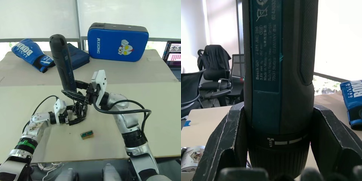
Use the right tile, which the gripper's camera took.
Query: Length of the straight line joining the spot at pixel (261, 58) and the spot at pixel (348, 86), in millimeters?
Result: 622 mm
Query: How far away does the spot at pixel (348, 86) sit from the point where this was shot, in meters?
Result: 0.601 m
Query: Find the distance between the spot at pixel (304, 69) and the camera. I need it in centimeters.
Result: 6.3 cm
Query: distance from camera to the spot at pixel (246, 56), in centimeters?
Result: 6.6 cm
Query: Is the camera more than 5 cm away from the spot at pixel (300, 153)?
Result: yes
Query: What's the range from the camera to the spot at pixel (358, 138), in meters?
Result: 0.062 m
